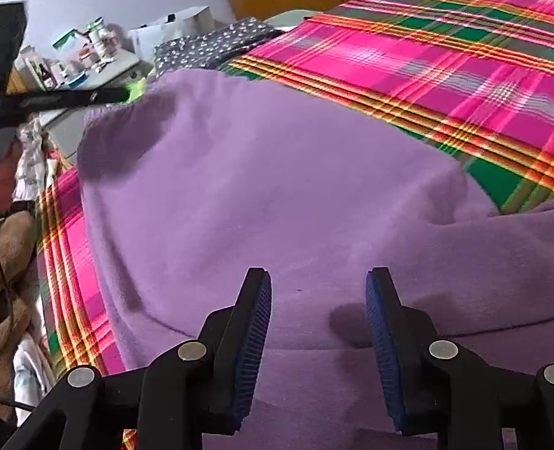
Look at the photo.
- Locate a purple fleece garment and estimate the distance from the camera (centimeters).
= (275,201), 22.5 centimetres
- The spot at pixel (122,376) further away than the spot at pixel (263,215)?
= No
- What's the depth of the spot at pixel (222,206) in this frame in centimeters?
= 24.2
